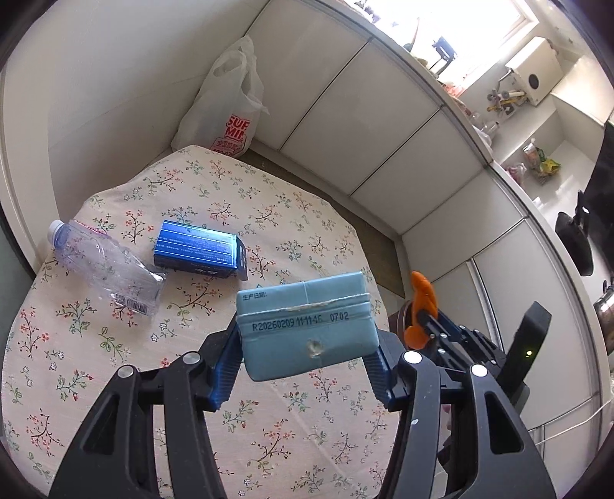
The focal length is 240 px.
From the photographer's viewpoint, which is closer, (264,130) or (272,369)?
(272,369)

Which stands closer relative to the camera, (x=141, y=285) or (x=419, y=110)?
(x=141, y=285)

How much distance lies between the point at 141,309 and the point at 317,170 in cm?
97.8

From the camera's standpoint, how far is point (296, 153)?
3.238 ft

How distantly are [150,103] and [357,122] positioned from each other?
765 millimetres

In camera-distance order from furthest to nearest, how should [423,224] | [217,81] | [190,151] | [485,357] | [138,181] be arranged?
[423,224]
[217,81]
[190,151]
[138,181]
[485,357]

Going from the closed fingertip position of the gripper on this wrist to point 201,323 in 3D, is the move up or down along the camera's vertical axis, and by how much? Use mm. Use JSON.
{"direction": "down", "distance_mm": 52}

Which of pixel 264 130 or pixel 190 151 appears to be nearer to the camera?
pixel 190 151

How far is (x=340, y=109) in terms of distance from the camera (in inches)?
31.92

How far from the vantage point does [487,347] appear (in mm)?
202

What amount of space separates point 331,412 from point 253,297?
309 millimetres

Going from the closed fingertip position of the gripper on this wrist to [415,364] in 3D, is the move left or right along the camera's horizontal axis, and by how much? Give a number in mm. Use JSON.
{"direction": "right", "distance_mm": 39}

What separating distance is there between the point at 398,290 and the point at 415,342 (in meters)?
0.939

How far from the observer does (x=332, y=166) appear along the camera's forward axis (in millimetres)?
1016

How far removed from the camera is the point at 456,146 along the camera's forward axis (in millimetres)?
834

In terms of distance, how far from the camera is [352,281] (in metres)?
0.092

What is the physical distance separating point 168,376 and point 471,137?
1.219m

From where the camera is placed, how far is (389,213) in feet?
3.855

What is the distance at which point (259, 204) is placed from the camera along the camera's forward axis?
454 mm

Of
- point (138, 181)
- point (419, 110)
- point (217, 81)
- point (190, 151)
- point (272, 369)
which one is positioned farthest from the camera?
point (419, 110)

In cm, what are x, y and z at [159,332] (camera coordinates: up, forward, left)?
(-9.2, 23.1, 16.8)

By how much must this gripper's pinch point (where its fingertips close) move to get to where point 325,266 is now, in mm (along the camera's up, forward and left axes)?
(11, 335, -45)

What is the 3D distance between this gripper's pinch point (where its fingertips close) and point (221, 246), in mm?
201

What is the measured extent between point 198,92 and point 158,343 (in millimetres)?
805

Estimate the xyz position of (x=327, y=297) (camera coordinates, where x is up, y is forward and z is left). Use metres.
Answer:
(-0.016, 0.089, -0.010)

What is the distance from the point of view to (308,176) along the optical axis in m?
1.077

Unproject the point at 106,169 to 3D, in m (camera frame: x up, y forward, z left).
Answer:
(0.207, 0.403, 0.479)
